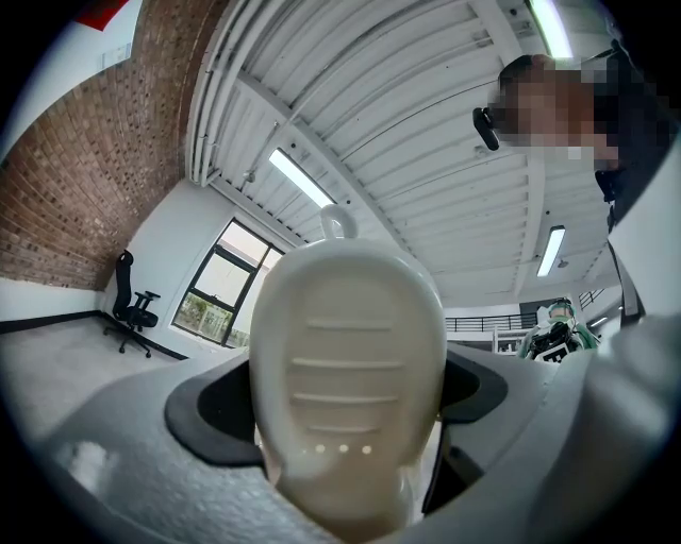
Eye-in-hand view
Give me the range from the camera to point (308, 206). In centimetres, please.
The z-distance from the camera to point (308, 206) is 245.5 centimetres.
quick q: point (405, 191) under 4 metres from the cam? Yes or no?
yes
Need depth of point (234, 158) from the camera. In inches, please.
The camera sees point (234, 158) at a depth of 73.3 inches.
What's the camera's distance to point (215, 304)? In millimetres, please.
In camera coordinates, point (215, 304) has a depth of 2293 millimetres.
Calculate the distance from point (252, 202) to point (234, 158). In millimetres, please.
In the real scene, point (252, 202) and point (234, 158) are separated by 871 millimetres, point to point.
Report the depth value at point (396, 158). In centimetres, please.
The depth of point (396, 158) is 146.3 centimetres.
